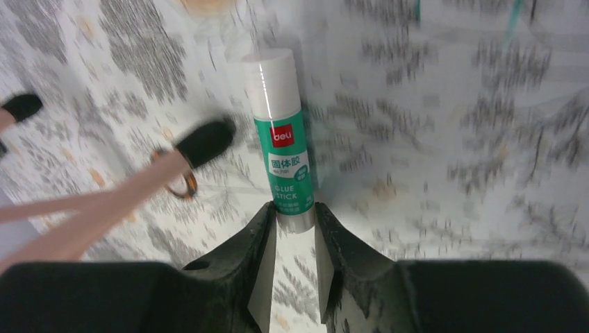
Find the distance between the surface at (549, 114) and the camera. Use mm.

86 mm

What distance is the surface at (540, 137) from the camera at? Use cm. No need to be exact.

9 cm

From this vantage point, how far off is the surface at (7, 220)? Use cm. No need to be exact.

18 cm

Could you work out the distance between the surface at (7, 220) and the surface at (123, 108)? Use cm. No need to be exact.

9 cm

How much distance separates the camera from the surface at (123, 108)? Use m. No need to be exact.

0.19 m

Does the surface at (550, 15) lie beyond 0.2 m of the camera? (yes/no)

no

